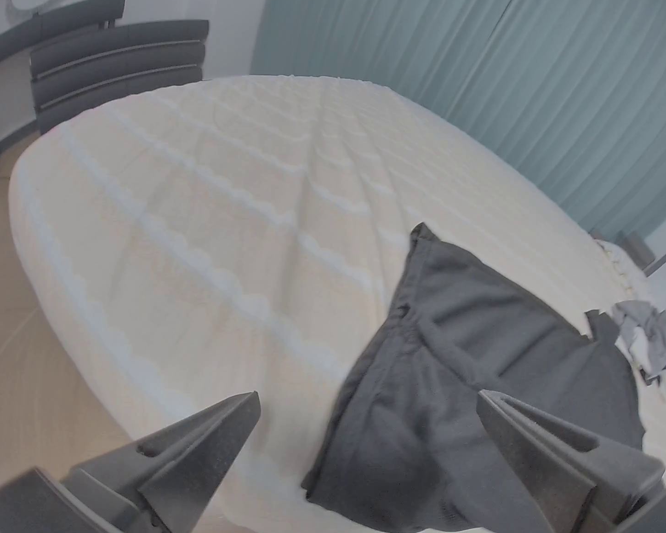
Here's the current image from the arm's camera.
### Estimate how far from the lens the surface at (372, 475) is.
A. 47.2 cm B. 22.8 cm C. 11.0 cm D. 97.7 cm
C

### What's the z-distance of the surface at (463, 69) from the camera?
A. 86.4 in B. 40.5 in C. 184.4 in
B

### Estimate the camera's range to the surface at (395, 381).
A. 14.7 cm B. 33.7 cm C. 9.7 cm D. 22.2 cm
A

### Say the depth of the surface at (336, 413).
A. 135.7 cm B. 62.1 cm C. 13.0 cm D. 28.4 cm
C

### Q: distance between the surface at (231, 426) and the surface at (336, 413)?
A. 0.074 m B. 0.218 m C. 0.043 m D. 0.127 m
A

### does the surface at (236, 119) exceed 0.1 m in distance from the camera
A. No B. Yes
B

